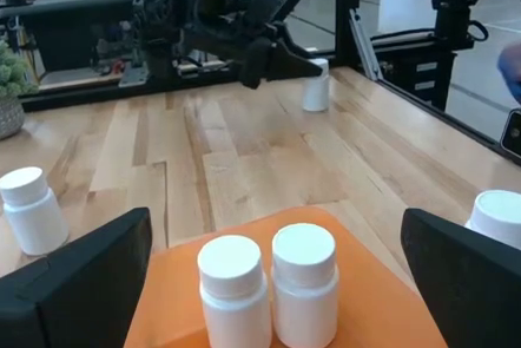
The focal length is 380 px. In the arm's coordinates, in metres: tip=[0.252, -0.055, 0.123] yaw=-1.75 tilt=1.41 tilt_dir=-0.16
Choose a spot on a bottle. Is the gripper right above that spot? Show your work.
Bottle: at (233, 289)
Going straight down, the gripper lands: below the image
Gap right in the image ≈ -0.024 m
Gap up in the image ≈ 0.064 m
Image right, in the arm's axes = (cos(yaw), sin(yaw)) = (cos(-1.75), sin(-1.75)) = (-0.178, -0.984)
Image up, in the arm's axes = (-sin(yaw), cos(yaw)) = (0.984, -0.178)
Move = gap right × image right + gap up × image up = -0.024 × (-0.178, -0.984) + 0.064 × (0.984, -0.178) = (0.067, 0.012) m
Goal = tip + move = (0.252, -0.055) + (0.067, 0.012) = (0.319, -0.043) m
Distance to move = √(0.067² + 0.012²) = 0.068 m
Lined up (within 0.02 m)? 0.068 ≥ 0.02, so no
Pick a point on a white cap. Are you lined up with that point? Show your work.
White cap: at (304, 264)
Going straight down, the gripper lands: below the image
Gap right in the image ≈ 0.015 m
Gap up in the image ≈ 0.067 m
Image right, in the arm's axes = (cos(yaw), sin(yaw)) = (cos(-1.75), sin(-1.75)) = (-0.178, -0.984)
Image up, in the arm's axes = (-sin(yaw), cos(yaw)) = (0.984, -0.178)
Move = gap right × image right + gap up × image up = 0.015 × (-0.178, -0.984) + 0.067 × (0.984, -0.178) = (0.063, -0.027) m
Goal = tip + move = (0.252, -0.055) + (0.063, -0.027) = (0.315, -0.082) m
Distance to move = √(0.063² + (-0.027)²) = 0.069 m
Lined up (within 0.02 m)? 0.069 ≥ 0.02, so no
